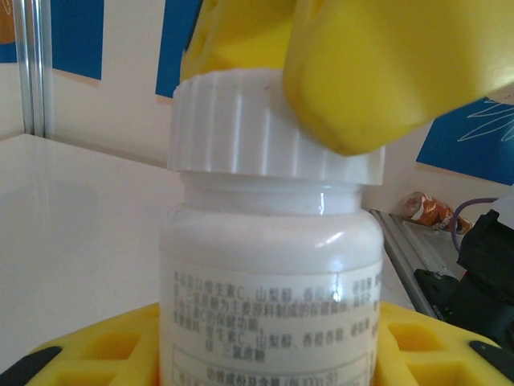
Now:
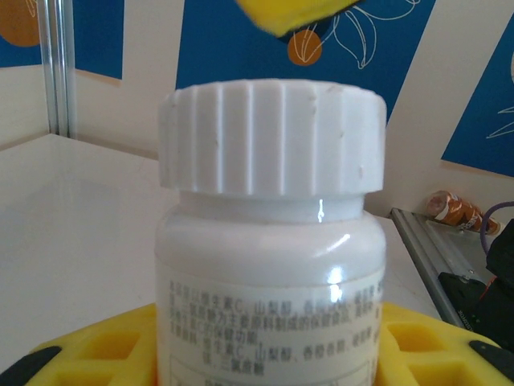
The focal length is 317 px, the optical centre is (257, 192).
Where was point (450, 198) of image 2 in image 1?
[425, 198]
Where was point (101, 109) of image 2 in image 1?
[79, 110]
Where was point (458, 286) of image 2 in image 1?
[433, 282]
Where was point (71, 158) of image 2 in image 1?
[47, 158]
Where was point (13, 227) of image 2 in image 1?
out of view
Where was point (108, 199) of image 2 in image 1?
[85, 199]
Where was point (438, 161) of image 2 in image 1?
[414, 163]
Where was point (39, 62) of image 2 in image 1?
[14, 60]
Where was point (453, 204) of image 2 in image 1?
[427, 205]
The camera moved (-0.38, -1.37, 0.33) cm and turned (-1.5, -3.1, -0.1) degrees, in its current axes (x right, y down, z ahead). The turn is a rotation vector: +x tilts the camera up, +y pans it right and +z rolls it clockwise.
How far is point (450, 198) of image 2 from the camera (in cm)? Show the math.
Match in image 1: (425, 198)
Lens distortion: small
Without the rotation = (425, 198) rotated by (1.5, 3.1, 0.1) degrees = (448, 190)
Disparity in y = 190 - 198 = -8 px, too small to triangulate
Depth by eye ≈ 60.2 cm
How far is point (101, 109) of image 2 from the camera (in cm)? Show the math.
Match in image 1: (79, 110)
Lens distortion: small
Without the rotation = (79, 110) rotated by (1.5, 3.1, 0.1) degrees = (100, 103)
Disparity in y = 103 - 109 = -6 px, too small to triangulate
Depth by eye ≈ 65.7 cm
